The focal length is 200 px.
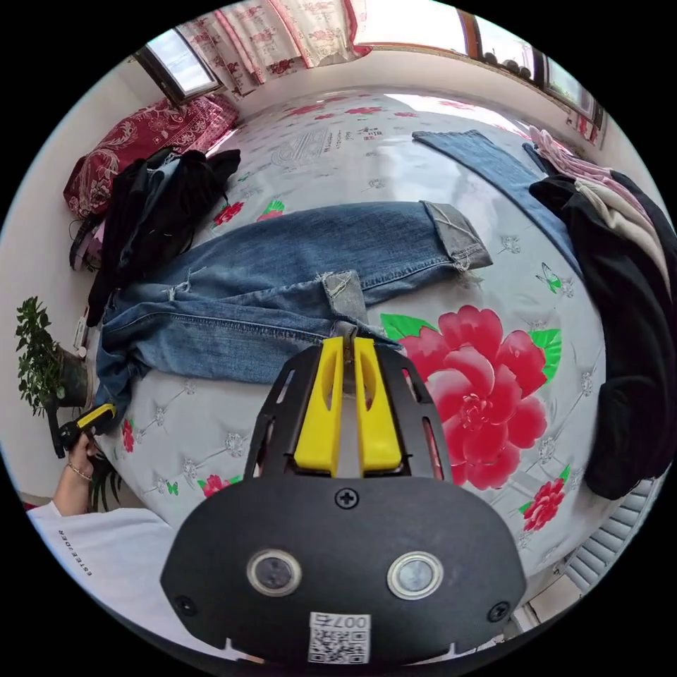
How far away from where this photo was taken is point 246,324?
0.746 feet

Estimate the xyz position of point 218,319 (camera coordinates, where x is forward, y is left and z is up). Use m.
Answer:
(0.237, 0.162, 0.038)

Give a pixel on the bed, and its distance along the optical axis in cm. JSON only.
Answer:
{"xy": [494, 436], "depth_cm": 16.0}

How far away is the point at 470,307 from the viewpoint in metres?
0.20

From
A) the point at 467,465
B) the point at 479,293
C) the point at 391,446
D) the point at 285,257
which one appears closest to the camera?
the point at 391,446

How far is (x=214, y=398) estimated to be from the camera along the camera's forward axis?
0.24m

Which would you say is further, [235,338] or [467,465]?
[235,338]

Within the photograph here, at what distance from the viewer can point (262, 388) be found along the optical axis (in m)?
0.23

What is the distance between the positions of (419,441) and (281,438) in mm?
50

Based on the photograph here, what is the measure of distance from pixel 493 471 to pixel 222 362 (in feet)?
1.16

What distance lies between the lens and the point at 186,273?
301 millimetres

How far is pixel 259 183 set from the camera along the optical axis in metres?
0.36

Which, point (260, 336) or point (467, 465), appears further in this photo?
point (260, 336)

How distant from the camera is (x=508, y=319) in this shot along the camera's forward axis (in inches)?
7.32

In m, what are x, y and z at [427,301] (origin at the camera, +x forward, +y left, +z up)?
(0.212, -0.101, 0.053)

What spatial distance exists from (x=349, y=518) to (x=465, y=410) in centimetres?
18.8

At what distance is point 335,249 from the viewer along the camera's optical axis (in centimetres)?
24.1

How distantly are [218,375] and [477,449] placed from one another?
325mm
